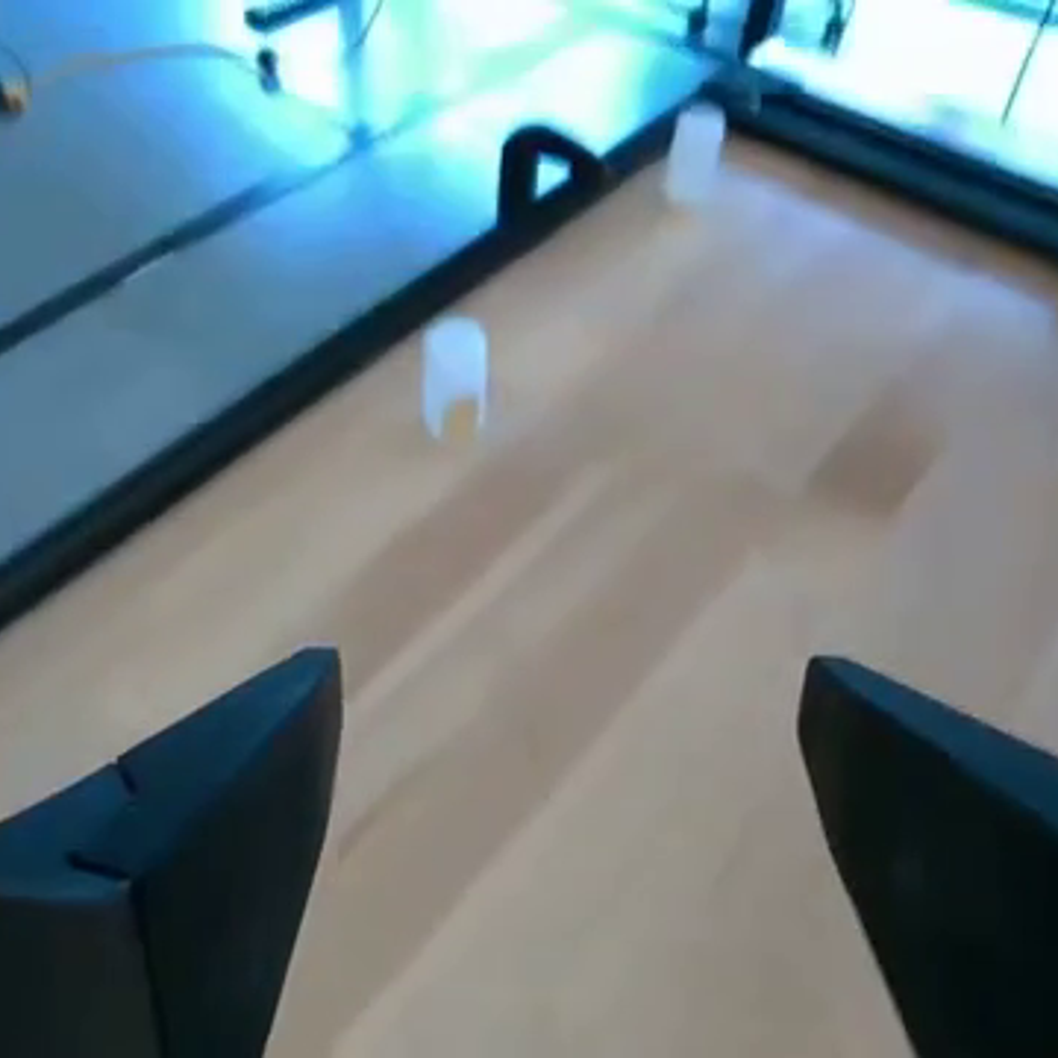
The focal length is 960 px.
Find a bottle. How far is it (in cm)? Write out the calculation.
Position in the image: (456, 374)
Edges: (455, 315), (455, 439)
Span in the image = 439 − 315 = 124 px
True span ≈ 6.8 cm
Depth = focal length × true span ÷ span in the image = 960 × 6.8 ÷ 124 = 52.6 cm
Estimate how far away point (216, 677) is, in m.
0.430
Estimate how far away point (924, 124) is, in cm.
72.8
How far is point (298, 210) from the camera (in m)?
2.155
